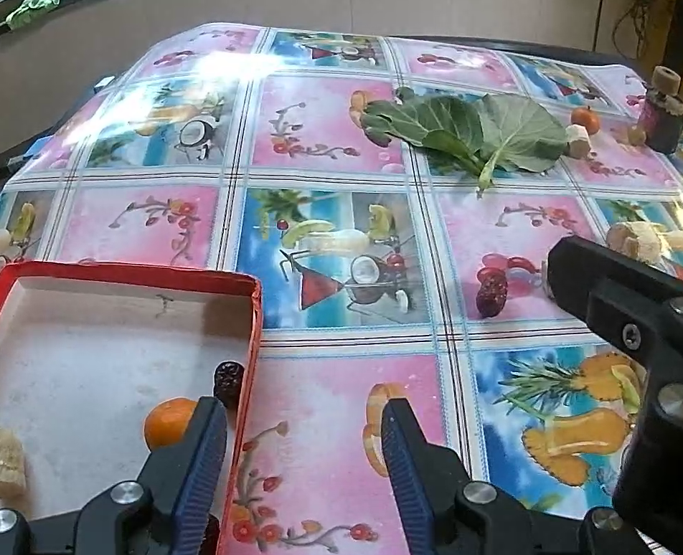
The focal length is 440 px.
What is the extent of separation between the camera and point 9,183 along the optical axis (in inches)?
12.13

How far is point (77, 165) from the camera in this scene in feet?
1.059

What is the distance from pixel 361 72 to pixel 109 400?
0.368 meters

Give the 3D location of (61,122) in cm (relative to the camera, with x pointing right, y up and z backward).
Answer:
(-36.4, 21.1, -47.3)

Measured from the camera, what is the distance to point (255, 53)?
421 mm

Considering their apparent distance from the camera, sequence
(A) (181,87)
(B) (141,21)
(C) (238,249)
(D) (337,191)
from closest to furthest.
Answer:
1. (C) (238,249)
2. (D) (337,191)
3. (A) (181,87)
4. (B) (141,21)

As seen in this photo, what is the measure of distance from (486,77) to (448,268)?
272 mm

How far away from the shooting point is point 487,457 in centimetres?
20.5

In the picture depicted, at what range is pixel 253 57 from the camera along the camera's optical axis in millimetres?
415

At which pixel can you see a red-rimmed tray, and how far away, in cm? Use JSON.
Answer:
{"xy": [125, 274], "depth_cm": 25.5}

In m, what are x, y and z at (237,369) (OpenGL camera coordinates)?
(-0.055, -0.048, -0.224)

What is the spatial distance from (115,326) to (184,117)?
0.201m

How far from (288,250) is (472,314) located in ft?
0.422

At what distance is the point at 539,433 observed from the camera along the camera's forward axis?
8.31 inches

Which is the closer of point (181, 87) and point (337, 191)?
point (337, 191)

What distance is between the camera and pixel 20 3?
936mm

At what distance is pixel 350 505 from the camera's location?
0.193 m

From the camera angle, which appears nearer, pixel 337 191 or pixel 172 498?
pixel 172 498
